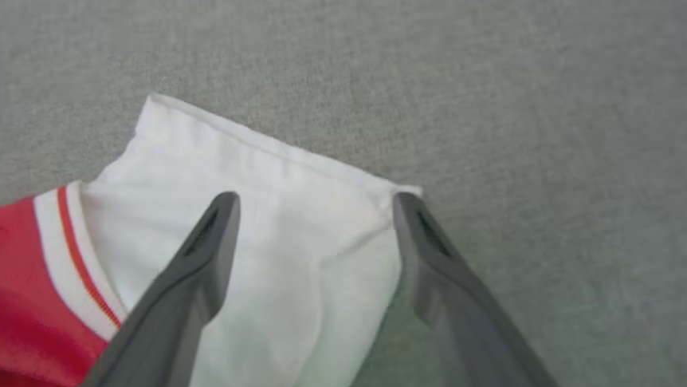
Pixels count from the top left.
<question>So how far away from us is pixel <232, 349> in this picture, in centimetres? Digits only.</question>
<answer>11.9</answer>
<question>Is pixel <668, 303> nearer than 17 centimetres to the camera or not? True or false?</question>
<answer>true</answer>
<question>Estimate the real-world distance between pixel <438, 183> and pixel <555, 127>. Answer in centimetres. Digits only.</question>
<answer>4.4</answer>
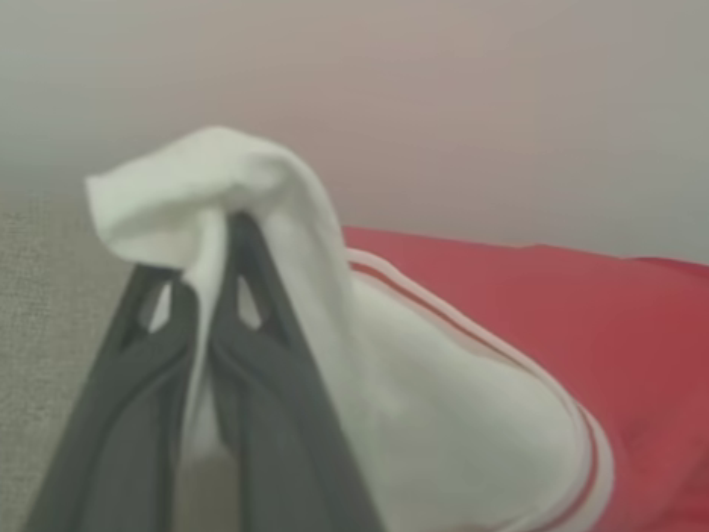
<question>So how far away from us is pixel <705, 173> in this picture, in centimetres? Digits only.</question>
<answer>58.3</answer>
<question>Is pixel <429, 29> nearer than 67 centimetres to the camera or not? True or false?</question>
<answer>true</answer>
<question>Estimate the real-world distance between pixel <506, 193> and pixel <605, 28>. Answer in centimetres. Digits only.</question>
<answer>13.3</answer>
